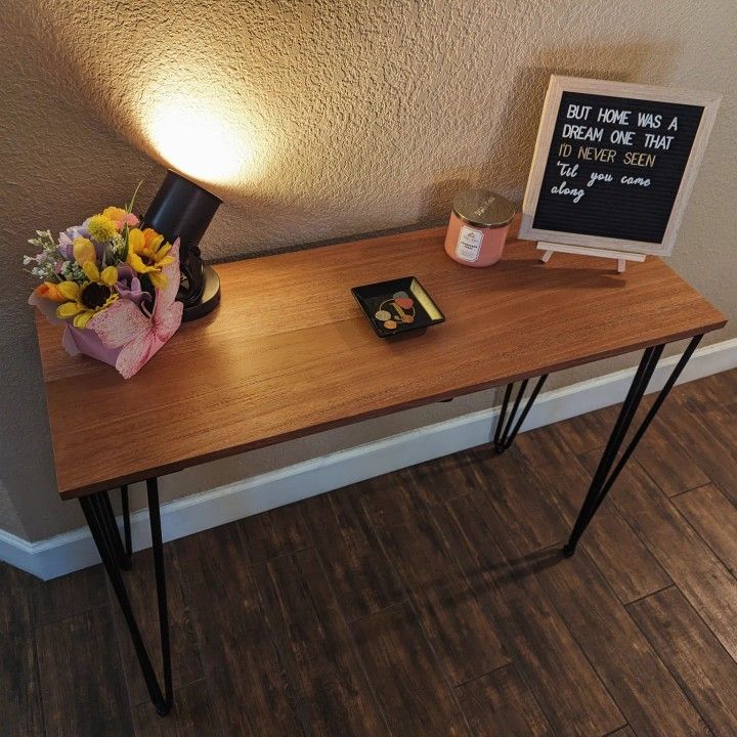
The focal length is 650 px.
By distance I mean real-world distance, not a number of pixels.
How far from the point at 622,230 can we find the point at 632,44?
371 mm

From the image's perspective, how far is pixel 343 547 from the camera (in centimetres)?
187

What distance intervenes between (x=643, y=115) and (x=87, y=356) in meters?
1.12

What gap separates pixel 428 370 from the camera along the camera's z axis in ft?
3.74

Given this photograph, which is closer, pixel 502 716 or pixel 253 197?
pixel 253 197

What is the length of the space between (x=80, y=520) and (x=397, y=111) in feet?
4.13

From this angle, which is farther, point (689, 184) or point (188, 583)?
point (188, 583)

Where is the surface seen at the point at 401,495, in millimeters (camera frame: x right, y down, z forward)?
(102, 391, 2002)

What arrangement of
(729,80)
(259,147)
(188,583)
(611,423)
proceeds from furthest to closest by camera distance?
(611,423) > (188,583) > (729,80) > (259,147)

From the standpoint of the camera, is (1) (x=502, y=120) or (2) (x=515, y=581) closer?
(1) (x=502, y=120)

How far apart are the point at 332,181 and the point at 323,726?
4.09 feet

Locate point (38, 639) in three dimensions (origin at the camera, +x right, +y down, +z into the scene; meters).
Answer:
(-0.83, 0.68, 1.64)

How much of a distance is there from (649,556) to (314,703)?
1046 mm

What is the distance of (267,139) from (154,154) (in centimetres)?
20

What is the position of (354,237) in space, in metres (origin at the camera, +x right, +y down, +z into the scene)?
(-0.03, -0.29, 1.44)

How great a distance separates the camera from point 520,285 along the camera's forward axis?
1.32 metres

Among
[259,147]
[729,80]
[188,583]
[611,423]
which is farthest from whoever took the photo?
[611,423]

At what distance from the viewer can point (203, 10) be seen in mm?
999

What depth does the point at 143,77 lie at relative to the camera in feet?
3.41

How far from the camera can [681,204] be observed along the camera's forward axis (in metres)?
1.34

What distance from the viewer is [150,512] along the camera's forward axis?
1084 millimetres

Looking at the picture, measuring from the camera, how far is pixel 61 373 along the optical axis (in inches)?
41.7

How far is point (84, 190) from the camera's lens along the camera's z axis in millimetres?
1128
